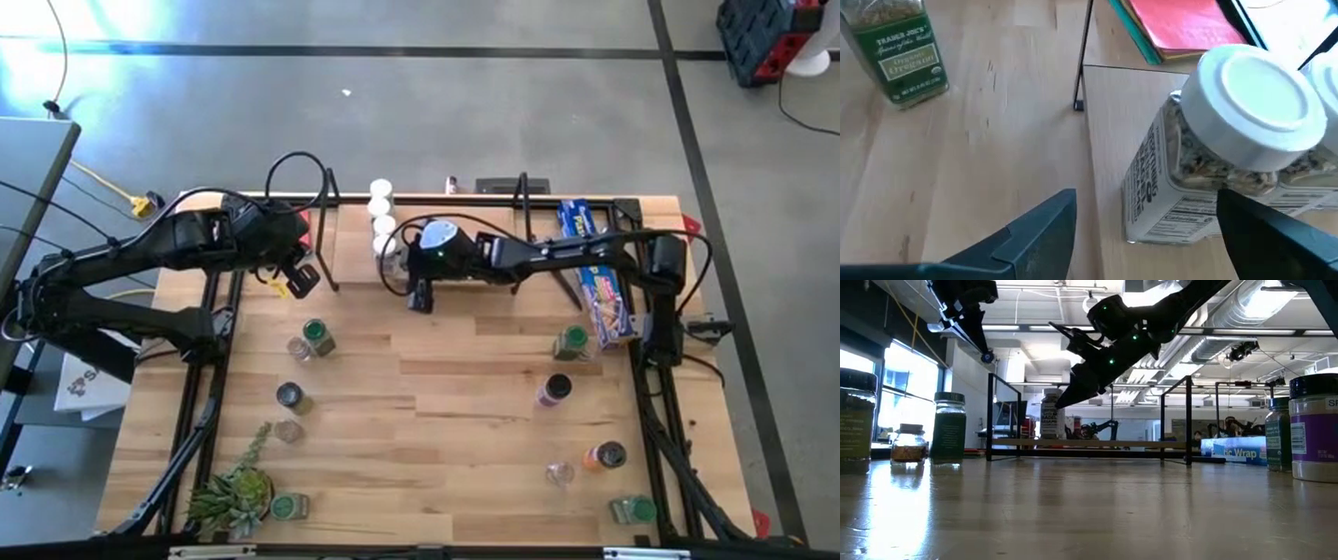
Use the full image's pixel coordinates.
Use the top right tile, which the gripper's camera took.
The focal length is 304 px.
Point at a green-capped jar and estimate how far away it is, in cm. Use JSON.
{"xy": [887, 37], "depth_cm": 17.9}
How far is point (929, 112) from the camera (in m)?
0.232
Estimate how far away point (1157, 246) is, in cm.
17.0
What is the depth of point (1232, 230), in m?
0.093
